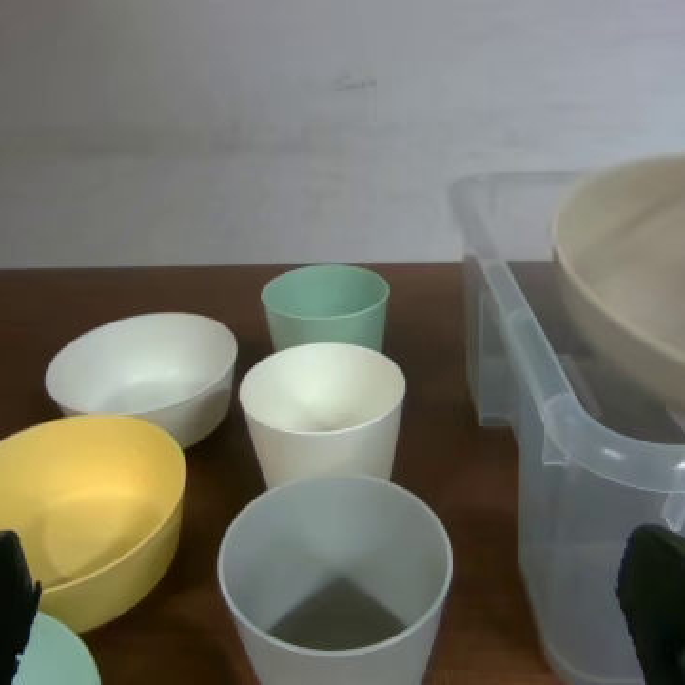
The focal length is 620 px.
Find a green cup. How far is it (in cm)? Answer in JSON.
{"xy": [324, 301], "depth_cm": 41.0}
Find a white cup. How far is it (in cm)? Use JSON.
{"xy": [320, 392], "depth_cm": 33.1}
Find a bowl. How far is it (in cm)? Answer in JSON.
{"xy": [75, 484], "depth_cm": 34.2}
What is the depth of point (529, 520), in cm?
27.7
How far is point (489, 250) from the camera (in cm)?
30.4
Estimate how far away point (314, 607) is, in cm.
26.0
